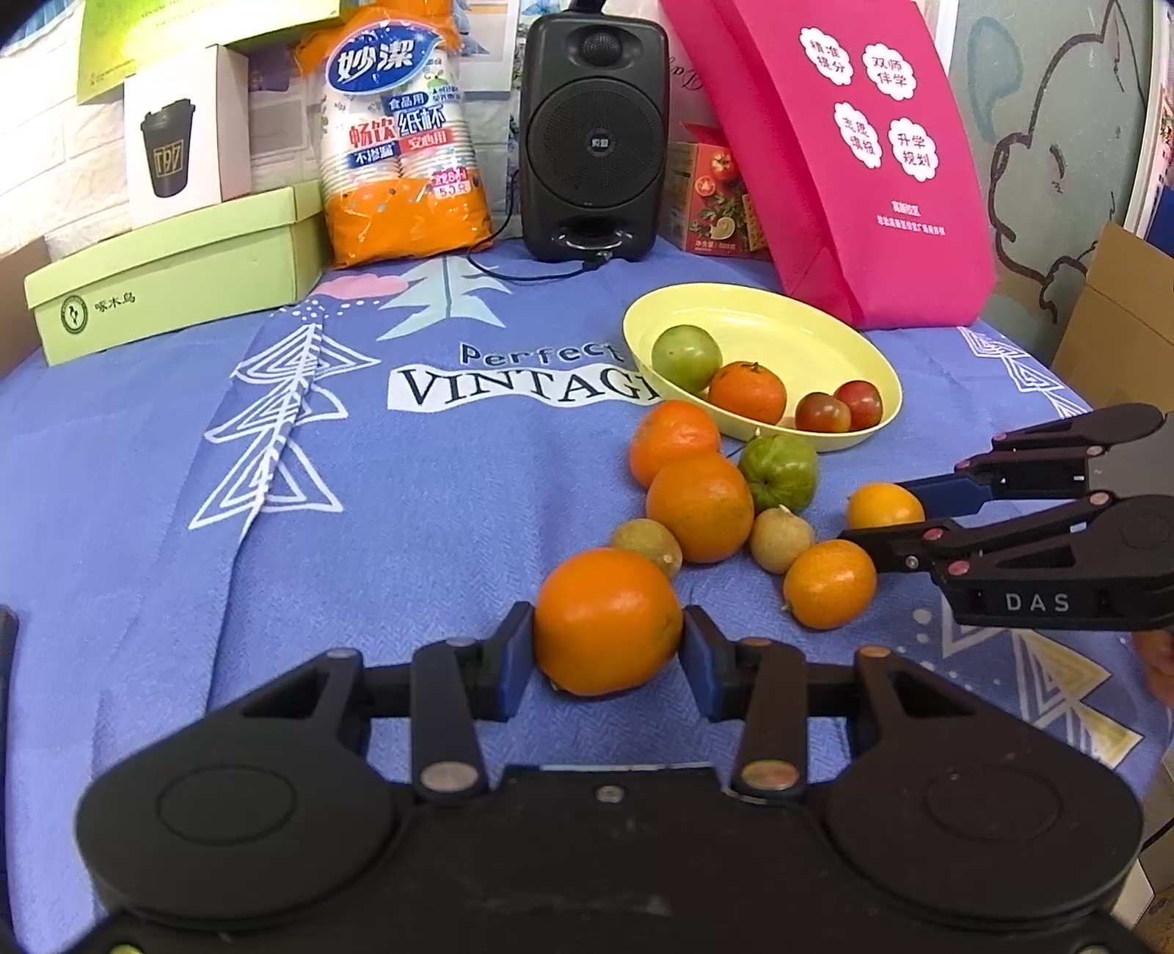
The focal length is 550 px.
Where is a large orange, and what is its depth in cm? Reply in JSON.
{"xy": [607, 621], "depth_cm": 13.2}
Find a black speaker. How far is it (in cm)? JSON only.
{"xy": [593, 140], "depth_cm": 38.8}
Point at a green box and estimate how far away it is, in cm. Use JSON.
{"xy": [177, 276], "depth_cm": 30.4}
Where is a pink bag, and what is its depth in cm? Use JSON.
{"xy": [844, 155], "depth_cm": 38.3}
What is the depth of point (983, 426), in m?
0.33
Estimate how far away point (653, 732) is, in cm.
15.3
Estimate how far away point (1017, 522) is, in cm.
13.9
